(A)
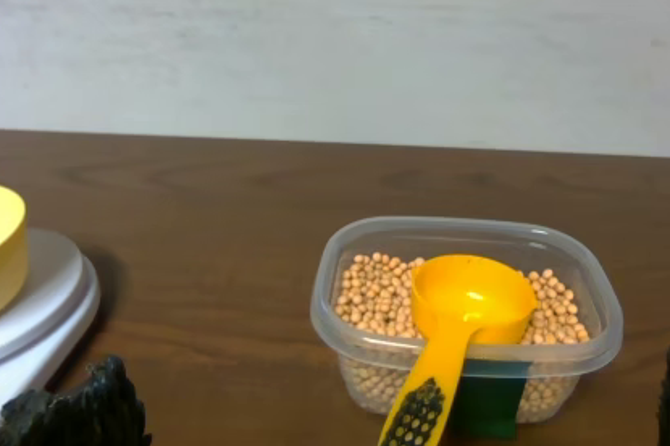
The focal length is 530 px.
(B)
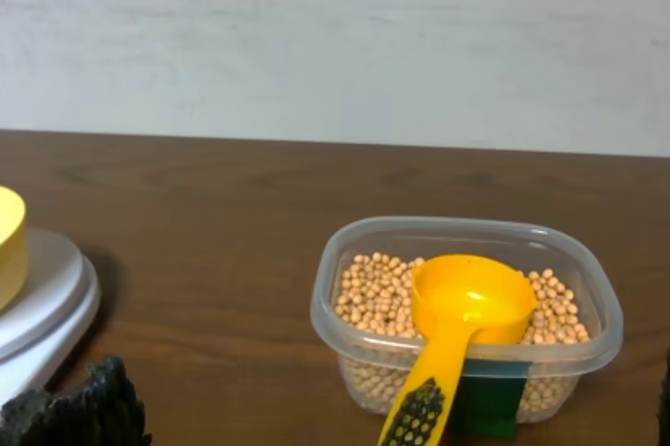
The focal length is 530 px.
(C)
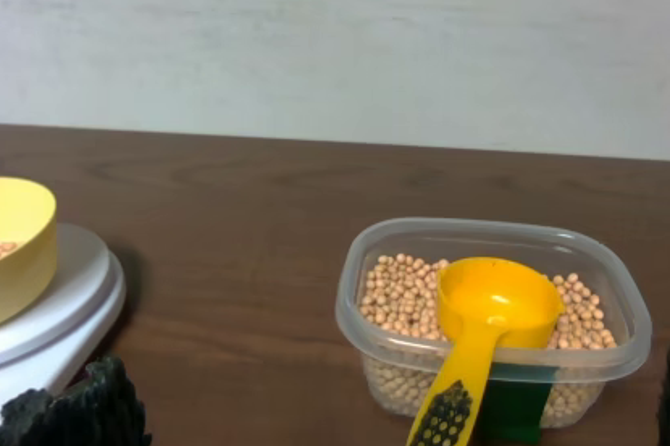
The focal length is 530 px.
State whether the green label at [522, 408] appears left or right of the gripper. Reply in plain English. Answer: With the gripper as reference, the green label at [522, 408] sits to the right.
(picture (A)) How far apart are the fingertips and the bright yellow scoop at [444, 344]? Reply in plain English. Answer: From the fingertips, the distance to the bright yellow scoop at [444, 344] comes to 5.7 inches.
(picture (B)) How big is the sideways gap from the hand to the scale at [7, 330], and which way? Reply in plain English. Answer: With respect to the gripper tips, the lateral displacement of the scale at [7, 330] is 8.4 inches to the left.
